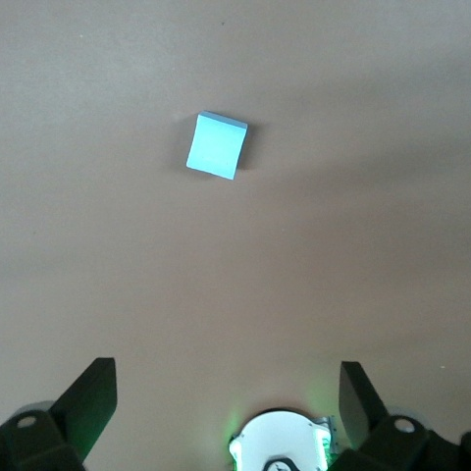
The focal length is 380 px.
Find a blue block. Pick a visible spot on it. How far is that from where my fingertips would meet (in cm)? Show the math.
Where the fingertips would meet: pixel (228, 383), depth ≈ 16.4 cm
Blue block: pixel (220, 134), depth ≈ 43.6 cm
Ahead = object depth - fingertip depth = 43.6 - 16.4 = 27.2 cm
Right of the fingertips ≈ -2.6 cm
Down from the fingertips ≈ -18.3 cm
Total distance = √(ahead² + right² + down²) = √(27.2² + (-2.6)² + (-18.3)²) = 32.9 cm
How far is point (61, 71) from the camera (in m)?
0.457
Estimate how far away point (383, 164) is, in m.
0.510
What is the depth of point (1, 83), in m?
0.461
